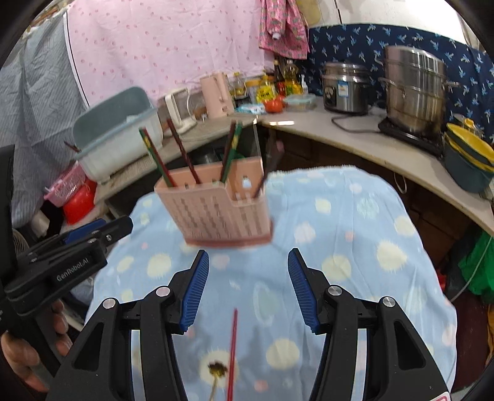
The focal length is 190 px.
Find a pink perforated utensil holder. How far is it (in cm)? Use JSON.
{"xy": [213, 213], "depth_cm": 31.3}
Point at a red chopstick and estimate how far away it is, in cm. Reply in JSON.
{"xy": [235, 312], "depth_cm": 26.8}
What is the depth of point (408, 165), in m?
0.411
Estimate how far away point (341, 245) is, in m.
0.312
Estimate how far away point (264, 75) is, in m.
0.902
